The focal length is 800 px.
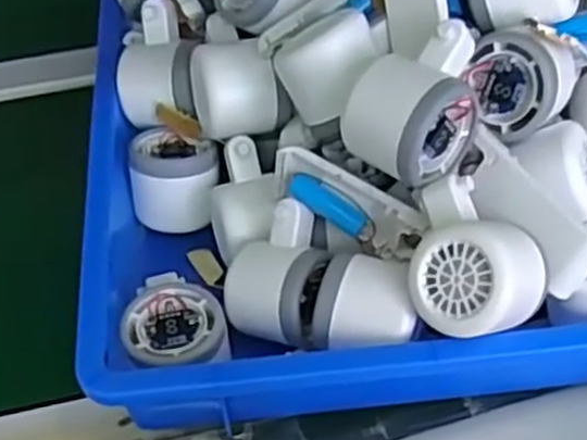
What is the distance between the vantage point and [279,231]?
0.475 m

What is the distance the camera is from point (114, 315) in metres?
0.447

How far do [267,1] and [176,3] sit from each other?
7.9 cm

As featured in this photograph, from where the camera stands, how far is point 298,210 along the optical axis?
47.2 cm

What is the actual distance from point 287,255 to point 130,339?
10.2 centimetres

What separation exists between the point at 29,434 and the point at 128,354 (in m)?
0.089

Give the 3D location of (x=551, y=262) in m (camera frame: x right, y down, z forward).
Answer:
(0.135, 0.024, 0.417)

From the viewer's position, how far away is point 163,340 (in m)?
0.442

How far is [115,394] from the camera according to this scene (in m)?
0.406

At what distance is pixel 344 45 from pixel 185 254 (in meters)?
0.177

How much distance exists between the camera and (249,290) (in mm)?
472

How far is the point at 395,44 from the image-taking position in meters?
0.488

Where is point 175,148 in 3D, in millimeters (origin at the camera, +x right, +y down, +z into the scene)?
(-78, -44, 544)

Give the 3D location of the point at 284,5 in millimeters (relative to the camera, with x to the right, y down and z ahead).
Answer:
(-5, -125, 510)

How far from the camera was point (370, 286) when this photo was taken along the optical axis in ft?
1.395

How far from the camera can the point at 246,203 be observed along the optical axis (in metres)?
0.501
